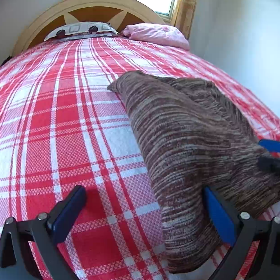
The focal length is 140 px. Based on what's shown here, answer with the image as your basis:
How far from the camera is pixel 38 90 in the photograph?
211 mm

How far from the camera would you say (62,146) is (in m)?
0.143

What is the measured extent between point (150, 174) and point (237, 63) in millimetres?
1768

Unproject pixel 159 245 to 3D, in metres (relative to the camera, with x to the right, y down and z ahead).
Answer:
(0.016, 0.089, 0.092)

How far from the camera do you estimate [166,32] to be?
956 millimetres

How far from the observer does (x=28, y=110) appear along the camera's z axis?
17.0cm

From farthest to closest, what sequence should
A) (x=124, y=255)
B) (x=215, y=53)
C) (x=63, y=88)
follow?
(x=215, y=53) > (x=63, y=88) > (x=124, y=255)

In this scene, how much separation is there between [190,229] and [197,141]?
67 mm

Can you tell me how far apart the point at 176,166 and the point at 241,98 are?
485 mm

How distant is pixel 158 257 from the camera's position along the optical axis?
0.272 feet

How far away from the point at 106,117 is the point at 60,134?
0.068m

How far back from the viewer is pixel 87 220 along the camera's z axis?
0.316 ft

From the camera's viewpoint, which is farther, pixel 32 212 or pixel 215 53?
pixel 215 53

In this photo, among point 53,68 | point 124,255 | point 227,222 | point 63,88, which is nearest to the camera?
point 227,222

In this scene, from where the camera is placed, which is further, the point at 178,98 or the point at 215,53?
the point at 215,53

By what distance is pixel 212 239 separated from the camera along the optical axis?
8.1 centimetres

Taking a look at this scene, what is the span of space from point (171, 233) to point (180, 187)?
0.116 feet

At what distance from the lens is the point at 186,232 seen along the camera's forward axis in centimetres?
7.7

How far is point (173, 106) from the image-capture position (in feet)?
0.387

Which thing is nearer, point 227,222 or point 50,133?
point 227,222

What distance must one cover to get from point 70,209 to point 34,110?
182 mm

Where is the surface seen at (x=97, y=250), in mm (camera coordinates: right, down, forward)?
(-35, 87, 80)

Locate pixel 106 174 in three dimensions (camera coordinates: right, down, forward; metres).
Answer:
(-0.033, 0.033, 0.131)
